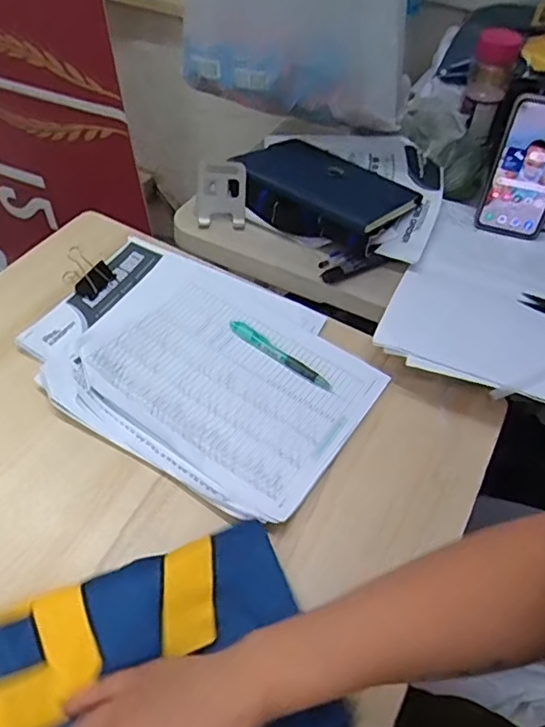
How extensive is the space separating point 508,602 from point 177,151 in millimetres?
1341

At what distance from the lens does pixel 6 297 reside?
677 mm

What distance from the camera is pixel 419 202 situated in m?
0.759

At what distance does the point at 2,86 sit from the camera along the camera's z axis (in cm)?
128.5

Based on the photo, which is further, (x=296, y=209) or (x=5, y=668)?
(x=296, y=209)

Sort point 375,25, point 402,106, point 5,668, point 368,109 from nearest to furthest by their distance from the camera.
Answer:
1. point 5,668
2. point 375,25
3. point 368,109
4. point 402,106

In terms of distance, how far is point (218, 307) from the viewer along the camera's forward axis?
0.679 metres

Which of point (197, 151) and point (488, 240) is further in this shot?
point (197, 151)

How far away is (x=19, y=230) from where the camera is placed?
1.596 metres

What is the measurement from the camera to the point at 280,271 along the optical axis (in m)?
0.703

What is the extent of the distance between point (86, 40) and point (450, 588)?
3.630 feet

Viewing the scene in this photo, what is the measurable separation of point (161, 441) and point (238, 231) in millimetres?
305

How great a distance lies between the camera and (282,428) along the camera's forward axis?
1.909 feet

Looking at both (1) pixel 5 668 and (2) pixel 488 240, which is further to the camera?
(2) pixel 488 240

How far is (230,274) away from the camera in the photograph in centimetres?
72.6

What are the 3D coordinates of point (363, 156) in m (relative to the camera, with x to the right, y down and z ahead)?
(0.125, -0.285, 0.789)

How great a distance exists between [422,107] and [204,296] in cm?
42.6

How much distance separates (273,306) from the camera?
2.258 ft

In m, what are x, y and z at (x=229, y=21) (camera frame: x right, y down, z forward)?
(-0.054, -0.429, 0.719)

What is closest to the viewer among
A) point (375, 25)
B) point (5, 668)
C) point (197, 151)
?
point (5, 668)

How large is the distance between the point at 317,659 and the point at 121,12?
4.550 ft

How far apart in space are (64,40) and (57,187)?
0.408 m

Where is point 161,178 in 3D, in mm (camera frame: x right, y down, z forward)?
(-298, -500, 1548)
